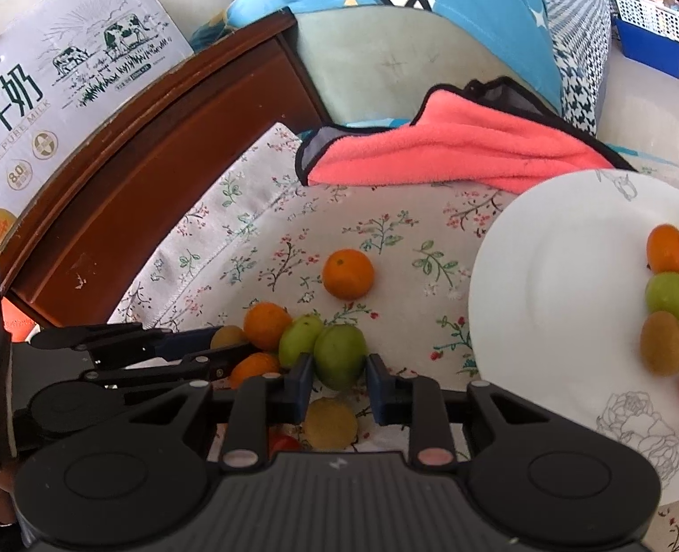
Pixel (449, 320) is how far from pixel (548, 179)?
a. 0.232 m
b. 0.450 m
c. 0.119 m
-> c
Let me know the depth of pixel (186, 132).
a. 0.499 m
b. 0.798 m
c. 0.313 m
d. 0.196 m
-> c
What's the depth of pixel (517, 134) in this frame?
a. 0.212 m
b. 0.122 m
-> a
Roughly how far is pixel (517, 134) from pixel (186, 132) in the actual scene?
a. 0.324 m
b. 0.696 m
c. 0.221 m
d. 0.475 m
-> a
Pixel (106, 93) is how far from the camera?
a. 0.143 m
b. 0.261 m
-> b
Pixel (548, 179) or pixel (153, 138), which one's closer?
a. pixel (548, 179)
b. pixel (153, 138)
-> a
